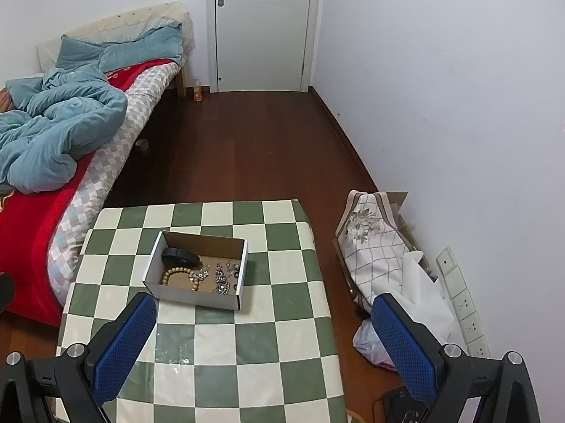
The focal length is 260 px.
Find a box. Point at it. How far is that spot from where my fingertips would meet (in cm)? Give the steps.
Where the fingertips would meet: at (265, 292), depth ≈ 12.9 cm
Box: at (212, 249), depth ≈ 53.0 cm
Forward = object depth - fingertip depth = 53.0 - 12.9 = 40.1 cm
Right of the fingertips ≈ -10.7 cm
Down from the fingertips ≈ 2.3 cm
Distance = sqrt(forward^2 + right^2 + down^2) = sqrt(40.1^2 + (-10.7)^2 + 2.3^2) = 41.6 cm
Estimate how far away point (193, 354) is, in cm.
41.2
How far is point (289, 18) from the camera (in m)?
1.72
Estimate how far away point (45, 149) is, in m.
0.52
